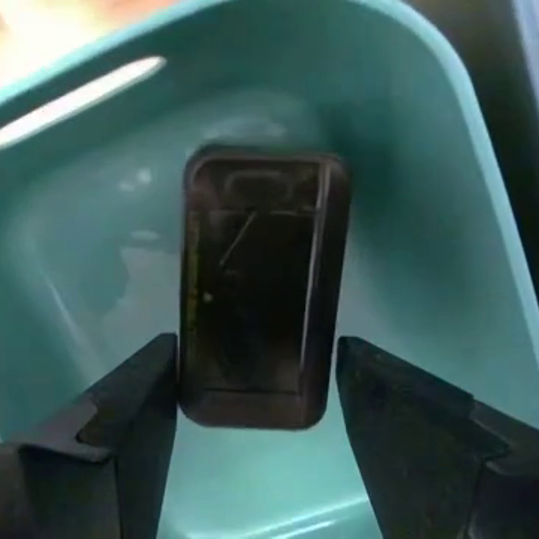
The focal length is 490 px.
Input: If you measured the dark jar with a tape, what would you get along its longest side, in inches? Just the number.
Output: 2.2
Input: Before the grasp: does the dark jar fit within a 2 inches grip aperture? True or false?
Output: true
